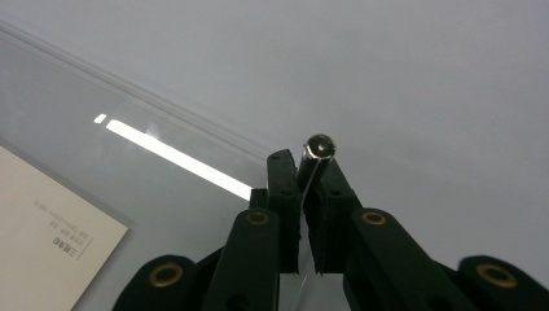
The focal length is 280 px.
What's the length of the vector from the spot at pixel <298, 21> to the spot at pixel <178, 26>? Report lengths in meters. 0.065 meters
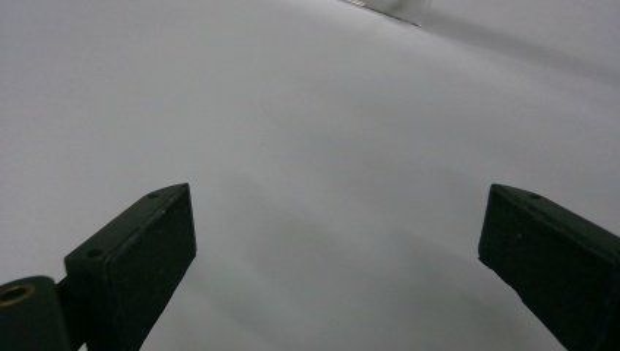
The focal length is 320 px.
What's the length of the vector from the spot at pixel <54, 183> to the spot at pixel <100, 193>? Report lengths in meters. 0.022 meters
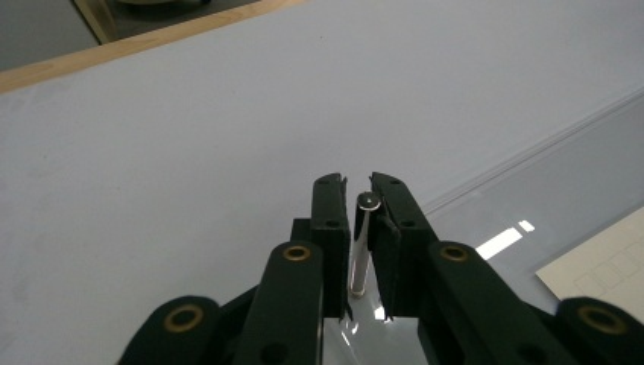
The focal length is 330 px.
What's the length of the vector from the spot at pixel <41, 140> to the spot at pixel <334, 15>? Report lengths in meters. 0.224 meters
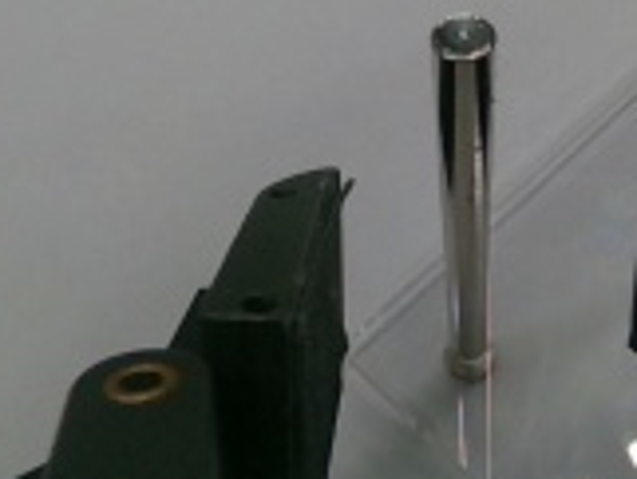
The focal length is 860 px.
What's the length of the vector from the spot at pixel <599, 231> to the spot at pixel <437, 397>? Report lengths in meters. 0.041 meters
